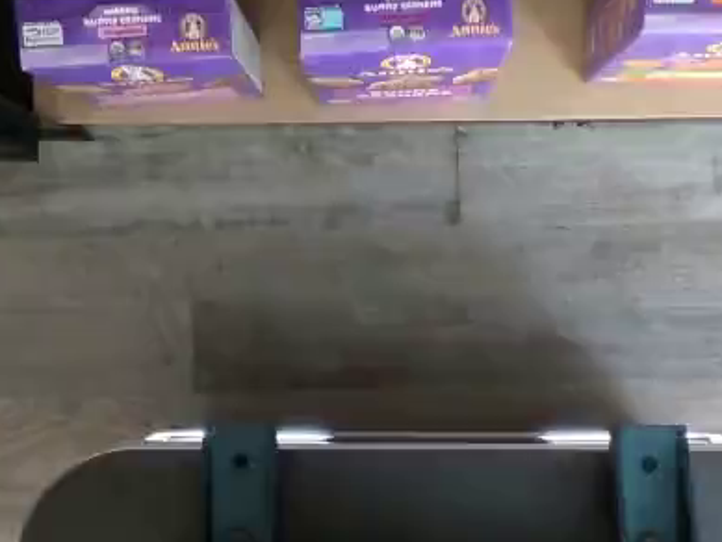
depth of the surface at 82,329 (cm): 101
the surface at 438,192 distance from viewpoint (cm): 100
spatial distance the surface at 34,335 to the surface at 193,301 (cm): 15
